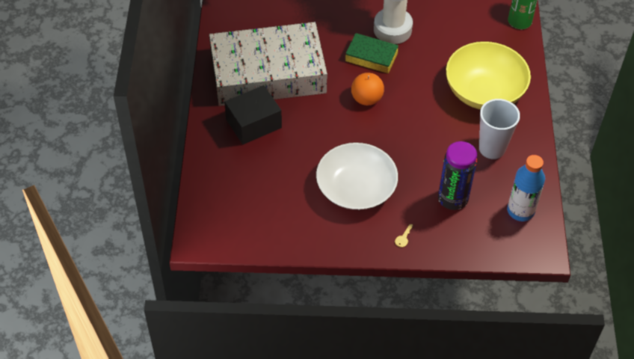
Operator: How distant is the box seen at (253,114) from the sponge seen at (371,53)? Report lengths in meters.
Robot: approximately 0.31 metres
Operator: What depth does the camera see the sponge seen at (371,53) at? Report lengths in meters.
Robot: approximately 2.37 metres
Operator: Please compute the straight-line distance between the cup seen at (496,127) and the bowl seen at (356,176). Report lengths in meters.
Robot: approximately 0.30 metres
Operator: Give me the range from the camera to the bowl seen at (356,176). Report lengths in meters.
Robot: approximately 2.21 metres
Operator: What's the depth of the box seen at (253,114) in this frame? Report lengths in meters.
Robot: approximately 2.23 metres
